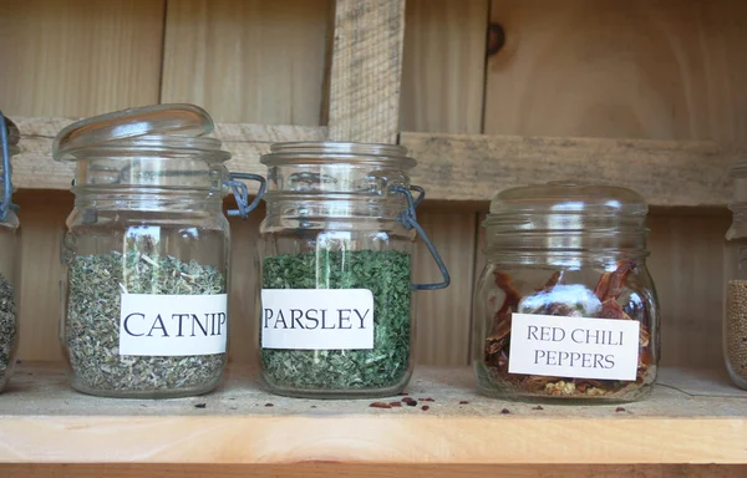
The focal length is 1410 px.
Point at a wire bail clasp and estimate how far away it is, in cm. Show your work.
Location: (418, 229)
Edges: (401, 186), (440, 288)
Apparent size = √((440 - 401)² + (288 - 186)²) = 109 px
True size ≈ 5.8 cm
Depth = focal length · true size / apparent size = 1410 · 5.8 / 109 = 75.0 cm
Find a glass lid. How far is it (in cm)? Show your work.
Location: (133, 127)
Edges: (54, 142), (209, 116)
Apparent size = √((209 - 54)² + (142 - 116)²) = 157 px
True size ≈ 7.9 cm
Depth = focal length · true size / apparent size = 1410 · 7.9 / 157 = 70.9 cm
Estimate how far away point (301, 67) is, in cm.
87.8
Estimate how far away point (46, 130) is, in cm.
80.4
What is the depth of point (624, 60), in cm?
89.7
